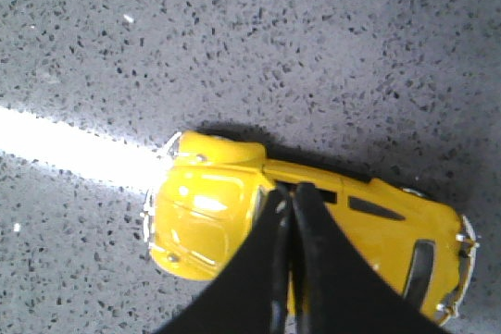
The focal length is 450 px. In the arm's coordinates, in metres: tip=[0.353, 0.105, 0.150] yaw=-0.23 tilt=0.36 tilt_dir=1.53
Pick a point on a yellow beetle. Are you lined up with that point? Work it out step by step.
Yellow beetle: pixel (413, 239)
Going straight down, the gripper lands at: (306, 187)
Error right in the image: about 0.032 m
Error up in the image: about -0.011 m
Image right, in the arm's axes = (cos(yaw), sin(yaw)) = (cos(-0.23), sin(-0.23)) = (0.974, -0.228)
Image up, in the arm's axes = (-sin(yaw), cos(yaw)) = (0.228, 0.974)
Move = error right * image right + error up * image up = 0.032 * (0.974, -0.228) + (-0.011) * (0.228, 0.974) = (0.029, -0.018) m
Target = tip + move = (0.353, 0.105) + (0.029, -0.018) = (0.382, 0.087) m
Distance to move = sqrt(0.029^2 + (-0.018)^2) = 0.034 m
Lined up (within 0.02 m)? 0.034 >= 0.02, so no
